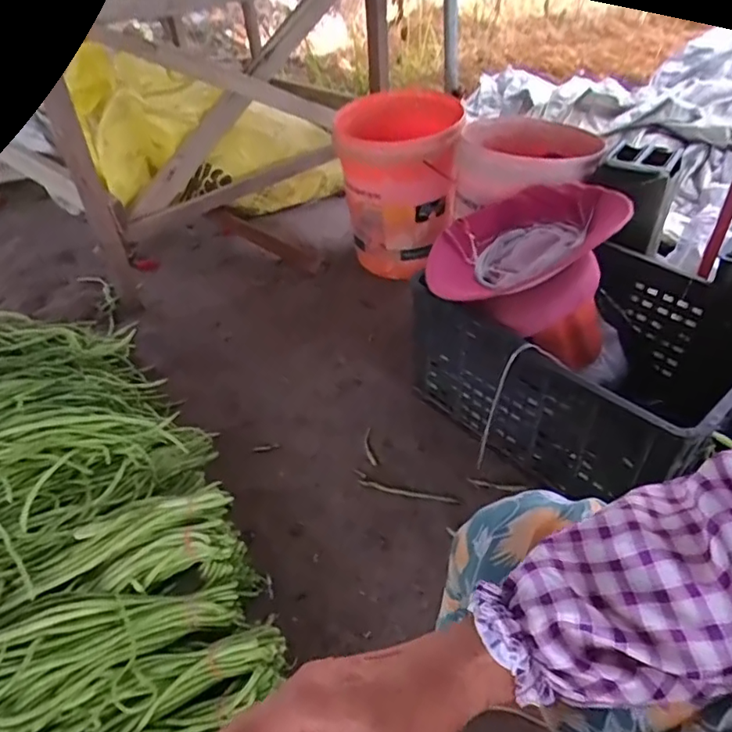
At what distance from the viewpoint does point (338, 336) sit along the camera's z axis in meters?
1.307

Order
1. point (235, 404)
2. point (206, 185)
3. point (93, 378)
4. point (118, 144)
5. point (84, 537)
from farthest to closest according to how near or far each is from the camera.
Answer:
point (206, 185) → point (118, 144) → point (235, 404) → point (93, 378) → point (84, 537)

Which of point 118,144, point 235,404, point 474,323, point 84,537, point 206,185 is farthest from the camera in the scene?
point 206,185

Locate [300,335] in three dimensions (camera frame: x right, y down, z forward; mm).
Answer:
(-152, -72, 1301)

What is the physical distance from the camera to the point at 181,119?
130.7 cm

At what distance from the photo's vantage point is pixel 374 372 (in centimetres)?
121.2

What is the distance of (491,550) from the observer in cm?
36.3

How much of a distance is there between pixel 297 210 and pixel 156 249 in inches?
17.04

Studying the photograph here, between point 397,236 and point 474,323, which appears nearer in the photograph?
point 474,323

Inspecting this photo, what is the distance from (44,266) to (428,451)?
123.9 centimetres

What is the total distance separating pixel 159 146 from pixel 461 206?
756mm

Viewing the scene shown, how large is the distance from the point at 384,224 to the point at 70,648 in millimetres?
1077

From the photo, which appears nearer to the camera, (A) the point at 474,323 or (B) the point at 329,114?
(A) the point at 474,323

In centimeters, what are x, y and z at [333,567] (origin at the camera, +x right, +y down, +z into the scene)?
(-4.9, 30.6, 85.0)

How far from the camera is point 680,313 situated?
101.1cm

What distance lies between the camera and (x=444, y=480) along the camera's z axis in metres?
0.971

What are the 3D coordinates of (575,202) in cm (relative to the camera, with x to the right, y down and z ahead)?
(37.7, -29.4, 100.9)

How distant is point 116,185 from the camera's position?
1293 mm

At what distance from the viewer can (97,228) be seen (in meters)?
1.258

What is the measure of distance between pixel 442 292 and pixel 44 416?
63.8 cm

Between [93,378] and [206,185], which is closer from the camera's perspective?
[93,378]

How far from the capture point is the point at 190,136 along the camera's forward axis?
4.440 feet

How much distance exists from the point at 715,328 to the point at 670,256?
5.874 feet
